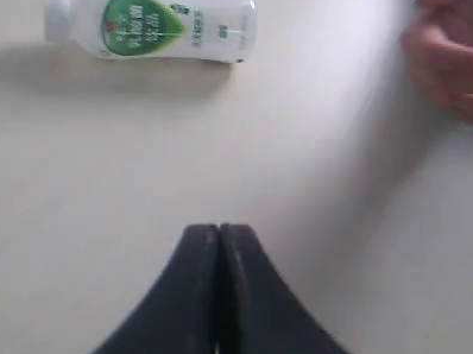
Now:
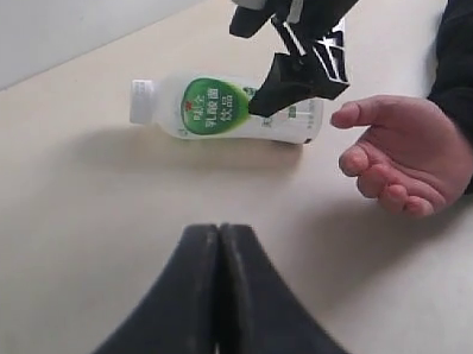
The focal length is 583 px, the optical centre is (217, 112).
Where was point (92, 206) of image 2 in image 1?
[3, 139]
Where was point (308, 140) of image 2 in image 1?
[240, 60]
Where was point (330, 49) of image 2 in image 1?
moved
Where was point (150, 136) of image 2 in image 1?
[68, 54]
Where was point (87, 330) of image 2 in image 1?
[2, 280]
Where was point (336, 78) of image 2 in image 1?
moved
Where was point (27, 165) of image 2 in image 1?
out of view
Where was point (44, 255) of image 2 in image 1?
out of view
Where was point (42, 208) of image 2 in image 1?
out of view
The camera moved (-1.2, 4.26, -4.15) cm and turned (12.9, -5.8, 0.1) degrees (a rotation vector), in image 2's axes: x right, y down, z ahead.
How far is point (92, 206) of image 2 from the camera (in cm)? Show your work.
In image 1: (3, 139)
Lens distortion: small
With the camera's turn undone = (3, 139) rotated by (-12.9, 5.8, -0.1) degrees = (62, 272)
Disparity in y = 272 − 206 = 66 px
Pixels from centre = 272 − 112 = 160 px
Depth = (focal length × move down − pixels from centre × move ahead) / disparity = (583 × 4.26 − 160 × (-4.15)) / 66 = (2483.58 − (-664)) / 66 = 3147.58 / 66 = 47.7 cm
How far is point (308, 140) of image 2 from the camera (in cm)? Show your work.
In image 1: (240, 60)
Lens distortion: small
With the camera's turn undone = (240, 60) rotated by (-12.9, 5.8, -0.1) degrees = (300, 192)
Disparity in y = 192 − 140 = 52 px
Pixels from centre = 192 − 112 = 80 px
Depth = (focal length × move down − pixels from centre × move ahead) / disparity = (583 × 4.26 − 80 × (-4.15)) / 52 = (2483.58 − (-332)) / 52 = 2815.58 / 52 = 54.1 cm
